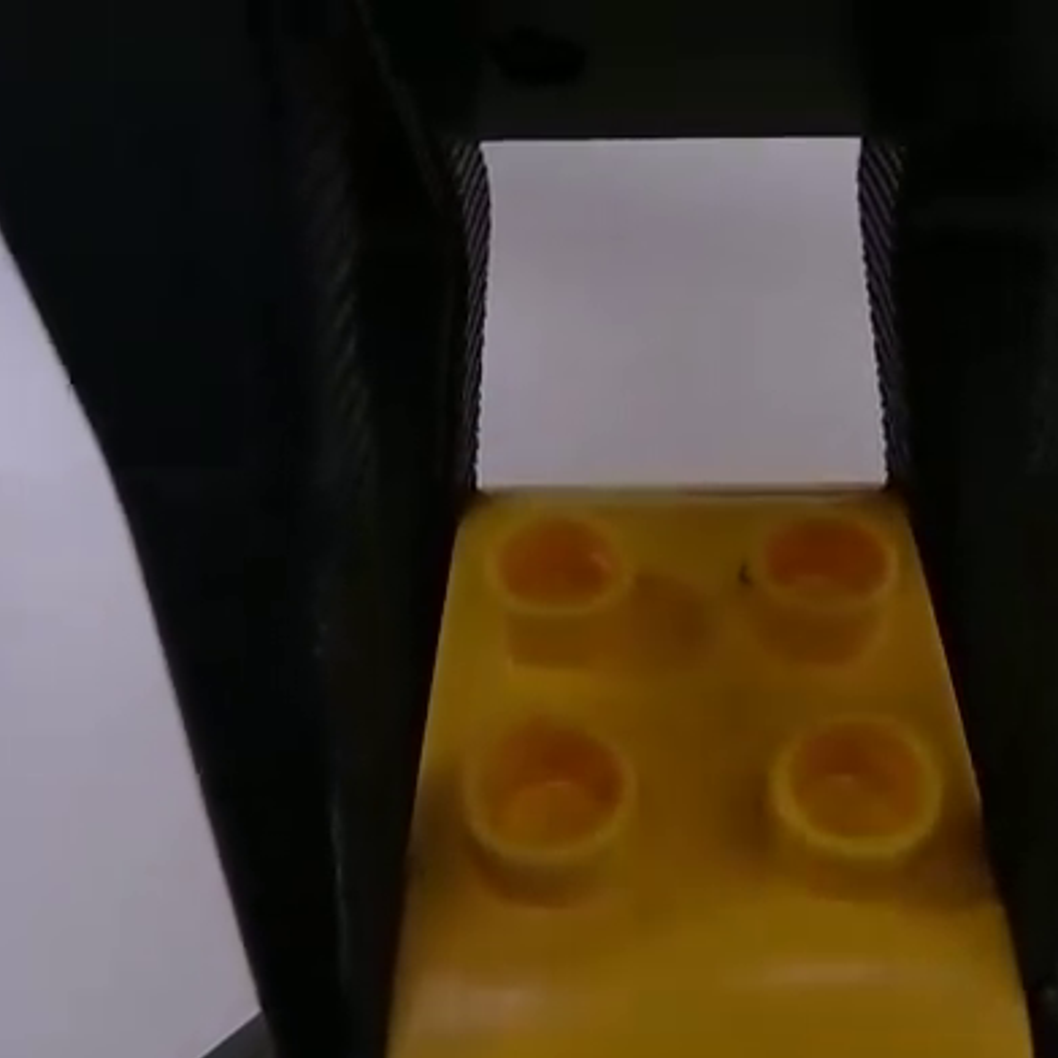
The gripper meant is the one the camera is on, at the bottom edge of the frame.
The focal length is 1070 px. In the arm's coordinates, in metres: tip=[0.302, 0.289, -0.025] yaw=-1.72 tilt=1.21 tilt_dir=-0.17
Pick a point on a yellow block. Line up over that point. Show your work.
Yellow block: at (710, 1043)
Where the gripper would land: (687, 1045)
Offset right in the picture ≈ -0.001 m
Offset up in the picture ≈ -0.015 m
Picture right, in the arm's axes = (cos(yaw), sin(yaw)) = (cos(-1.72), sin(-1.72)) = (-0.149, -0.989)
Picture up, in the arm's axes = (-sin(yaw), cos(yaw)) = (0.989, -0.149)
Move = offset right × picture right + offset up × picture up = -0.001 × (-0.149, -0.989) + (-0.015) × (0.989, -0.149) = (-0.015, 0.003) m
New position = tip + move = (0.302, 0.289) + (-0.015, 0.003) = (0.287, 0.292) m
Length of the move = √((-0.015)² + 0.003²) = 0.015 m
Lined up to begin with (within 0.02 m)? 0.015 < 0.02, so yes
